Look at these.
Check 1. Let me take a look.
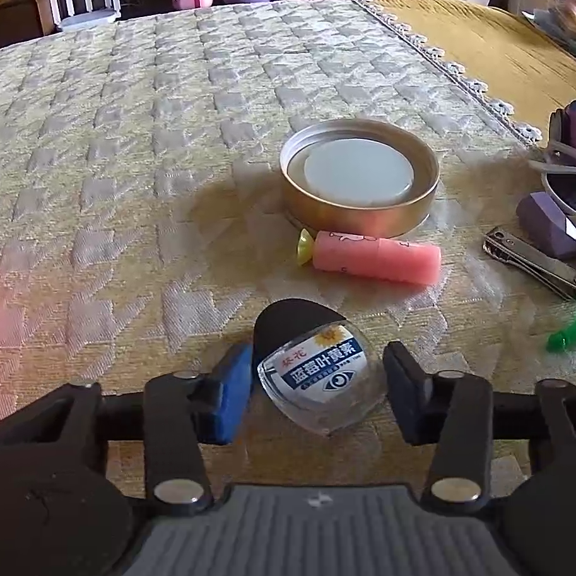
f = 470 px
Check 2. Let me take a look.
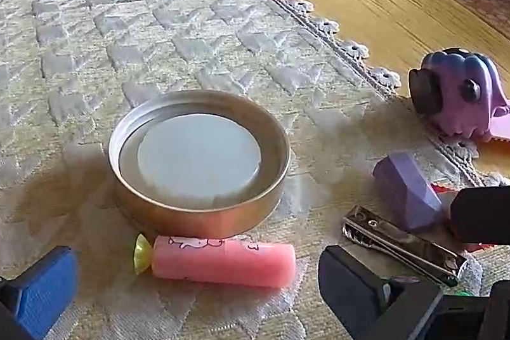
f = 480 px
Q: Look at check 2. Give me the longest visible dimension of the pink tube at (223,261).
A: I'd say 5.8 centimetres.
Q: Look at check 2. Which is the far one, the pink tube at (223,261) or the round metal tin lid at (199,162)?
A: The round metal tin lid is the more distant one.
